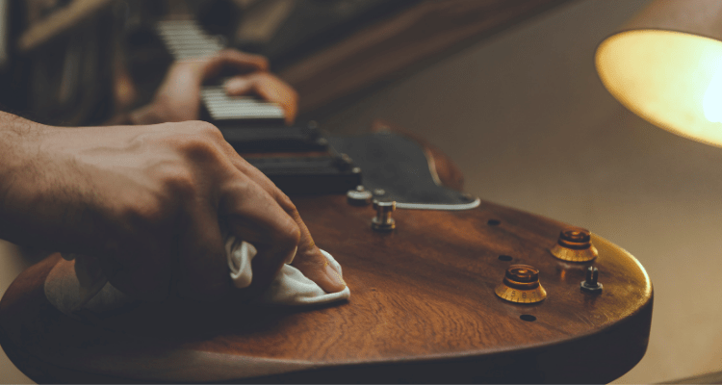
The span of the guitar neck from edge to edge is 4.6 cm.
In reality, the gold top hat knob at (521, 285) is 2.5 cm wide.
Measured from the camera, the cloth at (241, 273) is 40.0 cm away.
